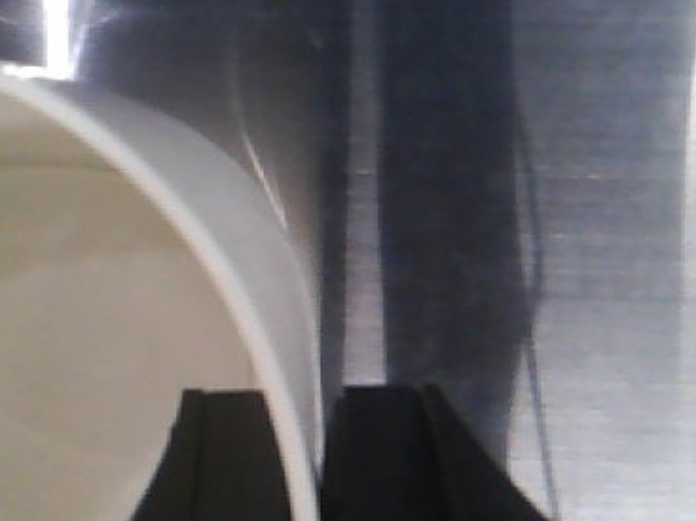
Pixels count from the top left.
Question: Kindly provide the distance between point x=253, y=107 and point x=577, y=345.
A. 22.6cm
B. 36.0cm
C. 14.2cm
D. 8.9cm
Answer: D

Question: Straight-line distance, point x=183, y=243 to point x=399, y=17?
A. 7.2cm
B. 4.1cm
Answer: A

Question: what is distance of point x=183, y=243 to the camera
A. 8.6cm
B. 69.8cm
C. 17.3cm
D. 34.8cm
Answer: C

